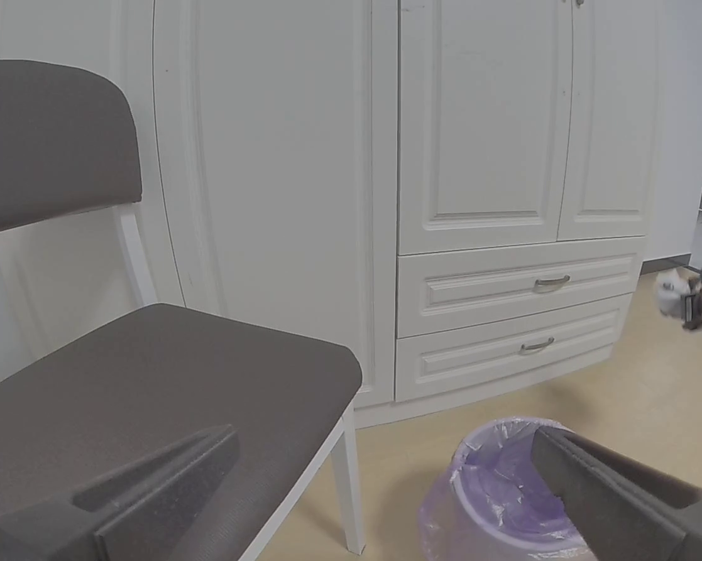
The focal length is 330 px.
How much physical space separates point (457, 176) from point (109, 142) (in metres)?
0.572

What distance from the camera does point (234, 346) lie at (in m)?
0.357

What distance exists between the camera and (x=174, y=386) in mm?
289

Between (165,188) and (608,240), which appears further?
(608,240)

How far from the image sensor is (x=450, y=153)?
21.77 inches

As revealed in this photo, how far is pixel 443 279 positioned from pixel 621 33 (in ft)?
2.487

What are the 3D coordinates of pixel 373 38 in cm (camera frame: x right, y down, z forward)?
(2.9, -39.6, 45.6)

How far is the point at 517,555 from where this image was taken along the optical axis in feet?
0.898

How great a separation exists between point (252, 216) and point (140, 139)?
8.86 inches

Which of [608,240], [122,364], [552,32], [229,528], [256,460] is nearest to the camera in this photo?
[229,528]

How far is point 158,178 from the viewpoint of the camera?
48.1 cm

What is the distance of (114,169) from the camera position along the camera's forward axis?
394mm

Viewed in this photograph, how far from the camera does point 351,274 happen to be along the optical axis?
1.992 ft

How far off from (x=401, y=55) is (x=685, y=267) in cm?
259.2

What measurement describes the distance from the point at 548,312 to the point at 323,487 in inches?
26.75

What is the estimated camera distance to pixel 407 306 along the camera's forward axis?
2.149ft

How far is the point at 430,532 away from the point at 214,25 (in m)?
0.813

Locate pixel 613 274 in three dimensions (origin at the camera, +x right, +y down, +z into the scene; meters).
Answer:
(0.738, -0.013, 0.747)

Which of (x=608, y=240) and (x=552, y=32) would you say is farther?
(x=608, y=240)

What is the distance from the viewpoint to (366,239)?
587 millimetres

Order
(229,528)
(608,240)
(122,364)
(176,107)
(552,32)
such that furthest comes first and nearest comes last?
(608,240) → (552,32) → (176,107) → (122,364) → (229,528)

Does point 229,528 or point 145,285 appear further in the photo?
point 145,285

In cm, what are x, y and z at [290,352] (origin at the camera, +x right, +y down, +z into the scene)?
(-6.5, 7.7, 34.5)
